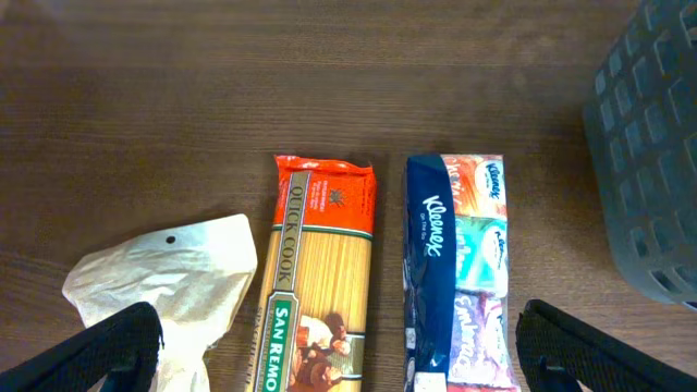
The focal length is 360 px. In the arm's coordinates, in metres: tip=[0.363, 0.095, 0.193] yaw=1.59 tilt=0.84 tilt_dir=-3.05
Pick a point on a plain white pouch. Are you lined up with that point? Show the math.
Plain white pouch: pixel (182, 268)
Going straight down, the gripper lands at: (367, 333)
Error right in the picture ≈ -0.150 m
Error up in the picture ≈ 0.049 m
Picture right, in the arm's axes = (cos(yaw), sin(yaw)) = (cos(1.59), sin(1.59)) = (-0.019, 1.000)
Picture up, in the arm's axes = (-sin(yaw), cos(yaw)) = (-1.000, -0.019)
Move = error right × picture right + error up × picture up = -0.150 × (-0.019, 1.000) + 0.049 × (-1.000, -0.019) = (-0.046, -0.151) m
Target = tip + move = (0.363, 0.095) + (-0.046, -0.151) = (0.317, -0.056) m
Distance to move = √((-0.046)² + (-0.151)²) = 0.158 m
Lined up (within 0.02 m)? 0.158 ≥ 0.02, so no
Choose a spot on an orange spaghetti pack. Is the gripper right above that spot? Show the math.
Orange spaghetti pack: pixel (306, 358)
Going straight down, the gripper lands at: (367, 333)
Error right in the picture ≈ -0.042 m
Error up in the picture ≈ -0.017 m
Picture right, in the arm's axes = (cos(yaw), sin(yaw)) = (cos(1.59), sin(1.59)) = (-0.019, 1.000)
Picture up, in the arm's axes = (-sin(yaw), cos(yaw)) = (-1.000, -0.019)
Move = error right × picture right + error up × picture up = -0.042 × (-0.019, 1.000) + (-0.017) × (-1.000, -0.019) = (0.018, -0.042) m
Target = tip + move = (0.363, 0.095) + (0.018, -0.042) = (0.381, 0.053) m
Distance to move = √(0.018² + (-0.042)²) = 0.046 m
Lined up (within 0.02 m)? 0.046 ≥ 0.02, so no
